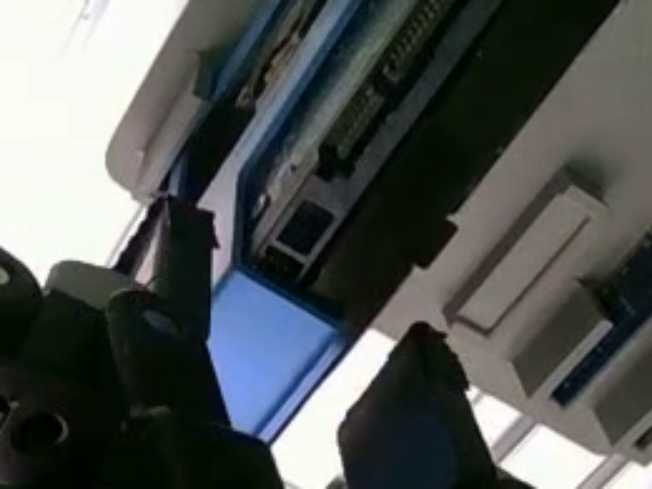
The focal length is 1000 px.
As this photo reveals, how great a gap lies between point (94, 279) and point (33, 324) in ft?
0.06

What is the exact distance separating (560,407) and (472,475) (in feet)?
0.64

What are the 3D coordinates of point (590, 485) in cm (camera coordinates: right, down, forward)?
(9.8, 9.0, 37.2)

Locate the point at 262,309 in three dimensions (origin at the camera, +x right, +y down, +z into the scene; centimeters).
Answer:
(-1.0, 1.0, 15.0)

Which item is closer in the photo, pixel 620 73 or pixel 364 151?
pixel 364 151

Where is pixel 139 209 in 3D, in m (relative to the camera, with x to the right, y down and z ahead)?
(-0.059, -0.011, 0.314)

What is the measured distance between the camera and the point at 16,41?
0.29m

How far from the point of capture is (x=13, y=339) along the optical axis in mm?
106

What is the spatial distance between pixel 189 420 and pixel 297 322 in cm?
5.7

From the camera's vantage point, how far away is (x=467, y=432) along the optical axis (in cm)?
13.5

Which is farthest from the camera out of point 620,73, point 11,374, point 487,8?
point 620,73

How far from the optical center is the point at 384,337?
1.106 feet

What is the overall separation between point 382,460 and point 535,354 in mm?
188

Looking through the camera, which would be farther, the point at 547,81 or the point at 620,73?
the point at 620,73

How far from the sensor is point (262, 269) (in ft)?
0.49

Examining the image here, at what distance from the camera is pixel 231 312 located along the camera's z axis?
0.15 m

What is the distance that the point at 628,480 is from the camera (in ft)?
1.22

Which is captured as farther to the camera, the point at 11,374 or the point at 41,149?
the point at 41,149

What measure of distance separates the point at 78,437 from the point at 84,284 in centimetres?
2.5

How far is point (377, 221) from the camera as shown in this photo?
15.0cm

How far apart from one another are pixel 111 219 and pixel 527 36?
199 millimetres

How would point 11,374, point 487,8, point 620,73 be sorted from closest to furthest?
point 11,374, point 487,8, point 620,73

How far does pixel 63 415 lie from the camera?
0.343ft
